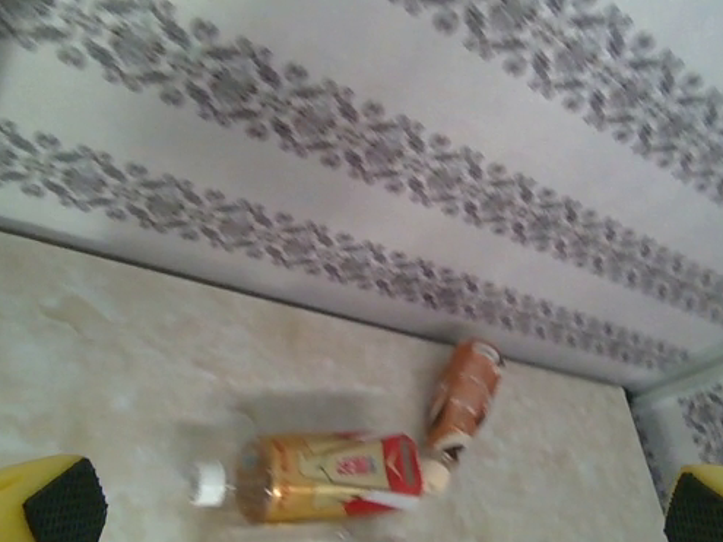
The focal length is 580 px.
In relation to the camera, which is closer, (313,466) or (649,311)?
(313,466)

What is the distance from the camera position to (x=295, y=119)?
0.397 m

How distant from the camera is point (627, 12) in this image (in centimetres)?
34.6

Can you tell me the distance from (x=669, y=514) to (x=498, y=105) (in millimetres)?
349

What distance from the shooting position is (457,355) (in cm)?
60.9

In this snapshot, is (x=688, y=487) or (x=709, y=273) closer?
(x=688, y=487)

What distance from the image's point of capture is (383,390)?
1.904 ft

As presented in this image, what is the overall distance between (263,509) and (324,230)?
9.02 inches

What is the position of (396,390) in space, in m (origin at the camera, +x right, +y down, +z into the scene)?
(0.036, 0.123, 0.591)

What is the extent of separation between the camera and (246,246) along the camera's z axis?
20.10 inches

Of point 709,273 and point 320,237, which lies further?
point 709,273

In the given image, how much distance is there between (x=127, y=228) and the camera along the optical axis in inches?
18.80

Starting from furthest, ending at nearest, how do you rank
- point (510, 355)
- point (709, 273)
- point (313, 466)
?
point (510, 355) → point (709, 273) → point (313, 466)

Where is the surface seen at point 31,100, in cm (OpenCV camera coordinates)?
(-20.8, -10.8, 36.7)

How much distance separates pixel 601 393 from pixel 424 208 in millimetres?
479

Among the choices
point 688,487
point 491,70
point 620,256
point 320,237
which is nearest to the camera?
point 688,487

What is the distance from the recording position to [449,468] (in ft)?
1.757

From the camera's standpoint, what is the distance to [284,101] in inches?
15.14

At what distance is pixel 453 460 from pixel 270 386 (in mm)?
188

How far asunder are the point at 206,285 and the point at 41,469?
45.2 centimetres

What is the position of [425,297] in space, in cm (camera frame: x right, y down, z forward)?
(6.9, 2.8, 61.1)

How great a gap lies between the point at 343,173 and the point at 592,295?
0.350 meters

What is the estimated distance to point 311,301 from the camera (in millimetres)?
590
